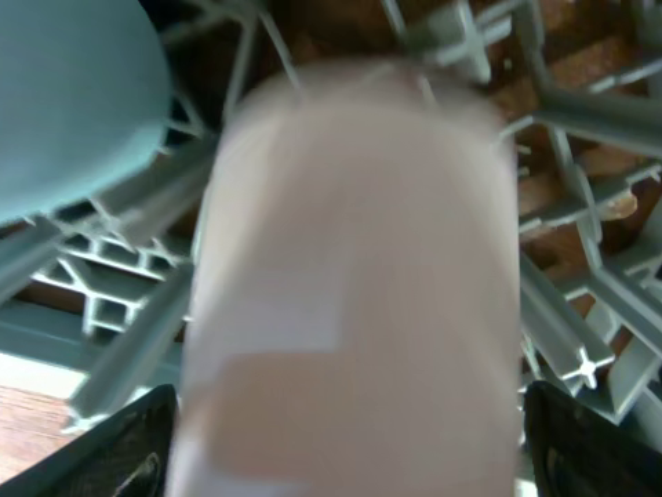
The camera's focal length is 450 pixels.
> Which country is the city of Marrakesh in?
Marrakesh is in Morocco.
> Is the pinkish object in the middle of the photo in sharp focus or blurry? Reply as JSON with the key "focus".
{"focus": "blurry"}
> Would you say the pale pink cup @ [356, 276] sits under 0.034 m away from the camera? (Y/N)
N
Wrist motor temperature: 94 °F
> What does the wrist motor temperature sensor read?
The wrist motor temperature reads 94 °F.
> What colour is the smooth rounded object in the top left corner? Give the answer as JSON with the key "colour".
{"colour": "blue-grey"}
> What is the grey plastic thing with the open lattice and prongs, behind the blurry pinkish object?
A dish rack
